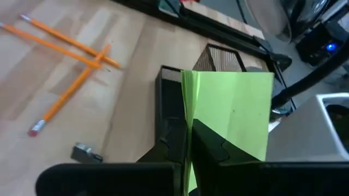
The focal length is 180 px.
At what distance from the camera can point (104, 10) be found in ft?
1.241

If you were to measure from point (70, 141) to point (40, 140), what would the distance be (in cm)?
3.1

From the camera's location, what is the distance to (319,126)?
0.596 feet

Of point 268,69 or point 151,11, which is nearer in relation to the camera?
point 151,11

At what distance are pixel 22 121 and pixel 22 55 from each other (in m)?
0.108

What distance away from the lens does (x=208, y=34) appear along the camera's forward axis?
18.07 inches

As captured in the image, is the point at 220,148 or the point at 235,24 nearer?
the point at 220,148

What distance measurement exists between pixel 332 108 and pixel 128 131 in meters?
0.257

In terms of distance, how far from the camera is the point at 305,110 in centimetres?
21.1

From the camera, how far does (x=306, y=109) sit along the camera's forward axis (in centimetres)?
21.1

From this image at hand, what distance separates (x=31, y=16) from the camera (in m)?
0.295

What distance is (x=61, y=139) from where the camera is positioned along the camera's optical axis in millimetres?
206

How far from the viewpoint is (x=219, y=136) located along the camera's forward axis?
7.9cm

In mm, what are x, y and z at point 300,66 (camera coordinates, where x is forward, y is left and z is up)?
(2602, -1898, 445)

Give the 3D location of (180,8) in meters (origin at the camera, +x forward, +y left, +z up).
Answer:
(0.447, -0.018, 0.224)

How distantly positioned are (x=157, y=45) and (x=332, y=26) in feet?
11.487

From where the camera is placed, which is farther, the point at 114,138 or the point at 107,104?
the point at 107,104
